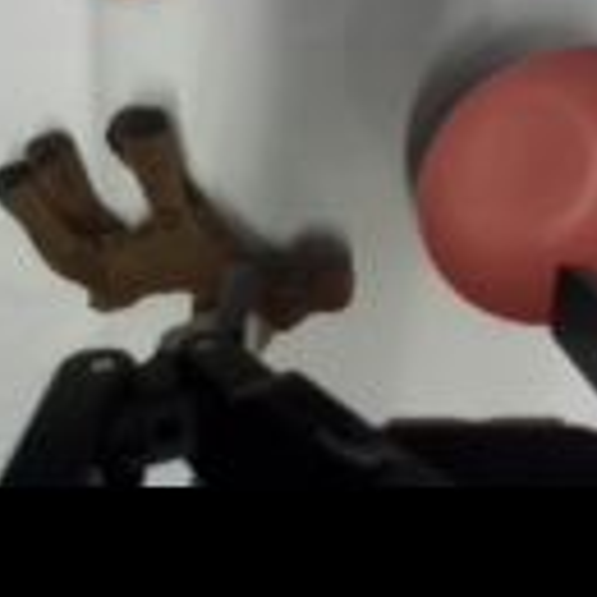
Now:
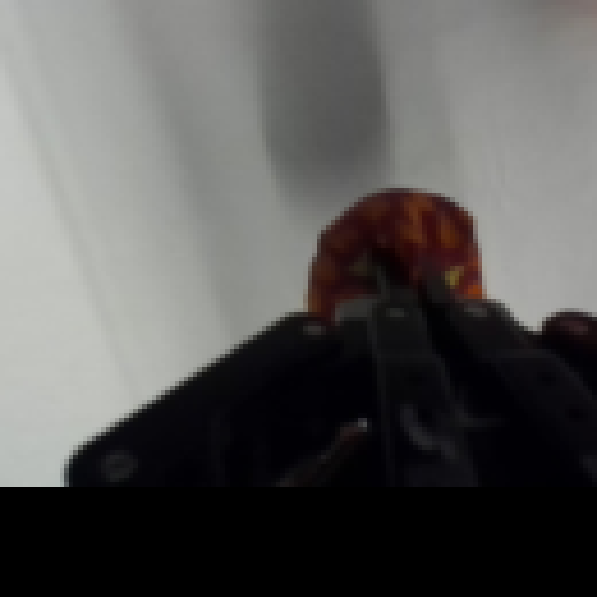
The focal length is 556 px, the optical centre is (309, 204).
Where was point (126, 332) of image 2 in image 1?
out of view
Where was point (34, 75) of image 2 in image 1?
out of view
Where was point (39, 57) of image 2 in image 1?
out of view
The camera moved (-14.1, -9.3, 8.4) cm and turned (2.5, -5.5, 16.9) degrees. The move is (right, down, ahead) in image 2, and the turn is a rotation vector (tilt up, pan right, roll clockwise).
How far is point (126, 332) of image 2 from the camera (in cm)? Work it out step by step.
Same point in image 1: out of view, so can't triangulate
Estimated depth ≈ 30.4 cm
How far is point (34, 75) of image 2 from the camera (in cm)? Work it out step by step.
Same point in image 1: out of view, so can't triangulate
Estimated depth ≈ 26.9 cm
